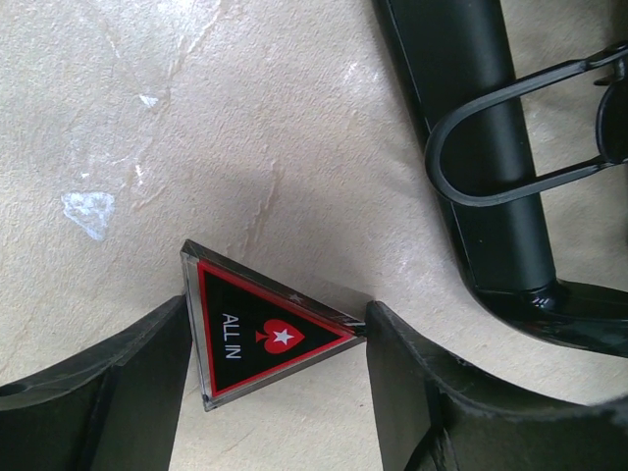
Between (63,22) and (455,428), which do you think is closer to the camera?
(455,428)

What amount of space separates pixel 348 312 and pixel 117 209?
86mm

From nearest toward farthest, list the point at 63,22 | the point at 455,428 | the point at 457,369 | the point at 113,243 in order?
the point at 455,428
the point at 457,369
the point at 63,22
the point at 113,243

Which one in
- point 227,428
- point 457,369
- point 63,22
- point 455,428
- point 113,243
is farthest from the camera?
point 227,428

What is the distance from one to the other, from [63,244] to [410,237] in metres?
0.116

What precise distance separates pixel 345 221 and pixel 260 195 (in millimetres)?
29

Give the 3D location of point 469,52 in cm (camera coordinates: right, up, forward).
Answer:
(3.5, 4.1, 9.7)

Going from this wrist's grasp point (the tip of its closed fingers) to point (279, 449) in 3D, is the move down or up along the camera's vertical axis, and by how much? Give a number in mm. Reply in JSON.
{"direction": "down", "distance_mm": 69}

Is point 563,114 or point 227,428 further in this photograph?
point 227,428

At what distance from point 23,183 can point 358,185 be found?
0.344ft

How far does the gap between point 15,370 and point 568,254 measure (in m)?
0.210

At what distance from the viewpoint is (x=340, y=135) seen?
126 millimetres

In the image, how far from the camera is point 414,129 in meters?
0.116

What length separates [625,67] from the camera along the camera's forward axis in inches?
3.59

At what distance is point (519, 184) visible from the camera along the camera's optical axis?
0.108 metres

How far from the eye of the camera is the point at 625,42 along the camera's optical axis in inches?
3.53

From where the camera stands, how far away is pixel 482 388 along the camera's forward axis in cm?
7.5

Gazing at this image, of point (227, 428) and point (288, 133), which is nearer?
point (288, 133)

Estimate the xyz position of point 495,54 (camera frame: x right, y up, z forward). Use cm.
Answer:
(4.1, 4.1, 9.7)

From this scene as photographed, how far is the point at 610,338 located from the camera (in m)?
0.118

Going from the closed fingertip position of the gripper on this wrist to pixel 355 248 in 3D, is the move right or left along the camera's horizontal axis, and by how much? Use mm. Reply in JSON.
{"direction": "right", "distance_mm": 26}

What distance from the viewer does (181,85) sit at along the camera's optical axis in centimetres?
11.8

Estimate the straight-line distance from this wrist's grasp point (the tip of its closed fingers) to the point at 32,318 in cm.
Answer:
9.1

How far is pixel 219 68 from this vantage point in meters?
0.117

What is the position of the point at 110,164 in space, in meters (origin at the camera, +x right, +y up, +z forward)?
(-0.062, 0.022, 0.127)

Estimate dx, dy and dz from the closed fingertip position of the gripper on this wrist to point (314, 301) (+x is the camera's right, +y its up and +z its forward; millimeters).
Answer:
(12, 2, 0)

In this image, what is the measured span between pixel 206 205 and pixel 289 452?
119mm
